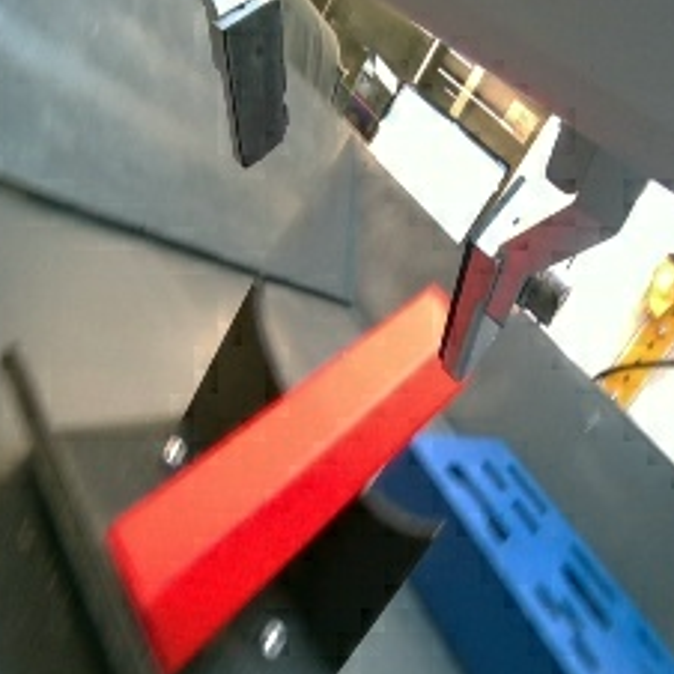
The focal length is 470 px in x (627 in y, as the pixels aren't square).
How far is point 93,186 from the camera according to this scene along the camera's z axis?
1.042 feet

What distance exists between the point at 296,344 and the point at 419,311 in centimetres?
23.8

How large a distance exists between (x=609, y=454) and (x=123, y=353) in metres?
0.521

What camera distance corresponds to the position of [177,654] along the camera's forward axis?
0.131 m

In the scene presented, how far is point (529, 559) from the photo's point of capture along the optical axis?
0.316 m

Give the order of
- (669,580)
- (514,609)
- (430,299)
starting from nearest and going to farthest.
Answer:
1. (430,299)
2. (514,609)
3. (669,580)

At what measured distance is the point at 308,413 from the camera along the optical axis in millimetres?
167

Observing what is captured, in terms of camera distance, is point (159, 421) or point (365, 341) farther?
point (159, 421)

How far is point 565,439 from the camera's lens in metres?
0.552

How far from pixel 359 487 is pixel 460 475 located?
0.193 m

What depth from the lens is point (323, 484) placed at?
0.161 meters

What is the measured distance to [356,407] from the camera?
172 mm

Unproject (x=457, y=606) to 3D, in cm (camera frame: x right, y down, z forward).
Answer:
(7.2, 12.1, 28.0)

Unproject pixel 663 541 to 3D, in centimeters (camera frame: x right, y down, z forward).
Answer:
(34.8, 16.3, 50.2)

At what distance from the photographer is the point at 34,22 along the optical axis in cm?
28.9

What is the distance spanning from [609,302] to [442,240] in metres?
0.229

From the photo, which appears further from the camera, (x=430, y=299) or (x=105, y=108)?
(x=105, y=108)

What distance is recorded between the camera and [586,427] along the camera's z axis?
0.547m

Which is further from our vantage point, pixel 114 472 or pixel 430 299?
pixel 430 299

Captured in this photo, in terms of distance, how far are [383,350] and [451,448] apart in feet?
0.624

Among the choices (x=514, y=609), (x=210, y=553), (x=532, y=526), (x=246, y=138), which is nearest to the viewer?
(x=210, y=553)

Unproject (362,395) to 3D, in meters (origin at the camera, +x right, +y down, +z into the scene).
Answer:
(0.009, 0.016, 0.175)

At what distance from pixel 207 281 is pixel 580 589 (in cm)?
34.9
